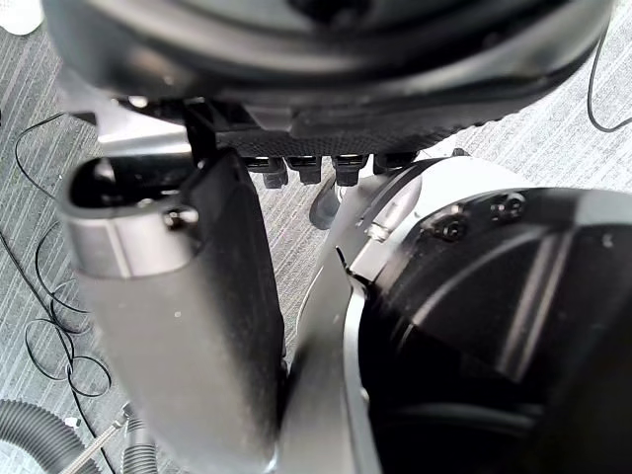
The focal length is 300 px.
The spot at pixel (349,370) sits 58 mm from the camera.
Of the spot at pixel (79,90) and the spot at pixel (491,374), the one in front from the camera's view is the spot at pixel (79,90).
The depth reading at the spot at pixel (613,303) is 64 mm.
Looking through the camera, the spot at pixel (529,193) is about 83 mm away.
